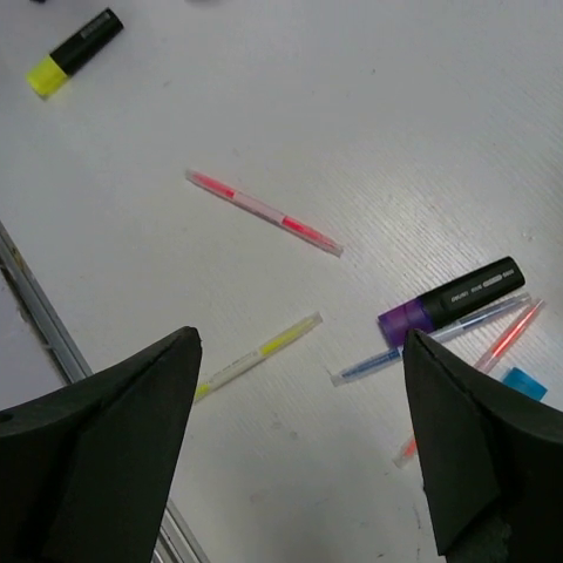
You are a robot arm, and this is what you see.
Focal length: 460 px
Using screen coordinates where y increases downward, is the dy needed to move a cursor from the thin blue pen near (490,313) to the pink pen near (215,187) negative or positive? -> negative
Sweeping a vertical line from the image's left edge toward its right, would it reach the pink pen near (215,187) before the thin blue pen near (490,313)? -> yes
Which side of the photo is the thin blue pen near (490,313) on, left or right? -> right
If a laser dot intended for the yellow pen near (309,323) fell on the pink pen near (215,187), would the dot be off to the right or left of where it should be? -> left
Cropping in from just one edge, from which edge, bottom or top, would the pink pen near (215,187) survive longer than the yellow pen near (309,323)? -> bottom
